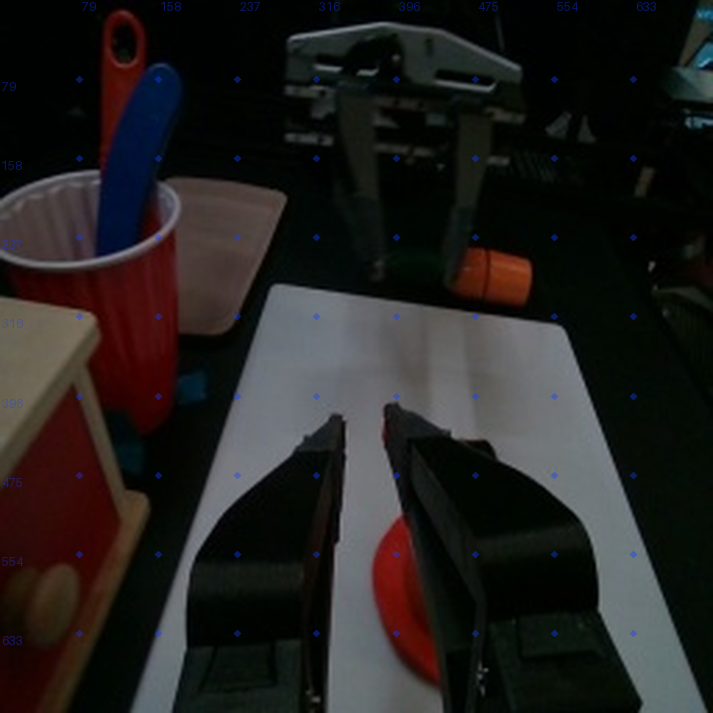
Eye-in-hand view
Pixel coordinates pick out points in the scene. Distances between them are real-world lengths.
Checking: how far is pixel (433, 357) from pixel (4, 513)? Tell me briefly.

Around 270 millimeters.

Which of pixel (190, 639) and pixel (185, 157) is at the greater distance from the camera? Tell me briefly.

I think pixel (185, 157).

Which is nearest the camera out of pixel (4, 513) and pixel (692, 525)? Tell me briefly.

Closer: pixel (4, 513)

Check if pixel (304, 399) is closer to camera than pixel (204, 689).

Nope

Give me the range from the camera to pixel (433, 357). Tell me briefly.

Roughly 345 millimeters.

